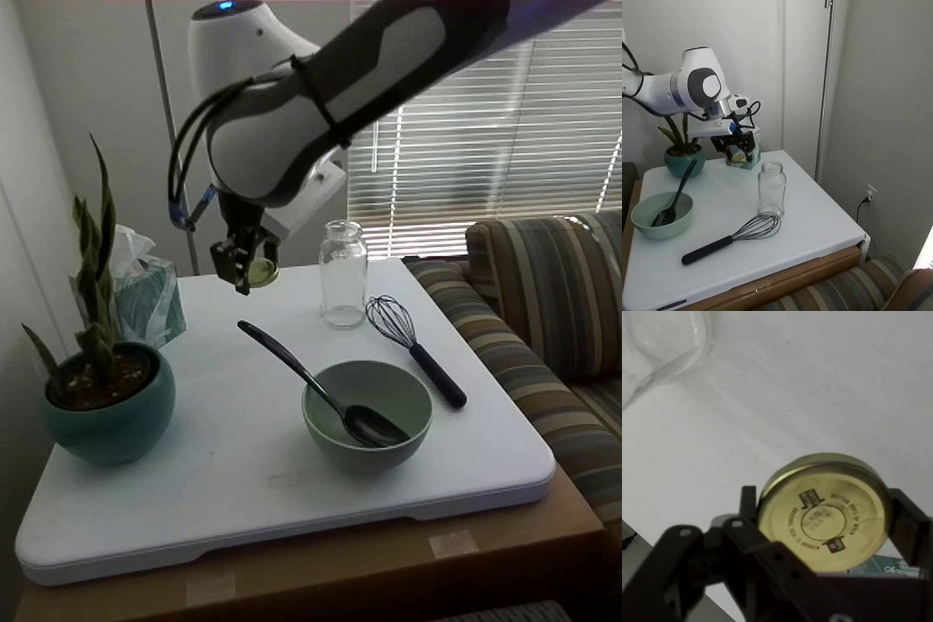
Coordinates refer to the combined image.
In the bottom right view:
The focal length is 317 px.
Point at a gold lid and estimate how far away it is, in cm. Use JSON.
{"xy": [825, 527], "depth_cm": 14.8}
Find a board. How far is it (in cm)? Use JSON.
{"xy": [877, 406], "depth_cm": 25.9}
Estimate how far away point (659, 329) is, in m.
0.264
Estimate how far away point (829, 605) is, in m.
0.074
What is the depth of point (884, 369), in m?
0.244
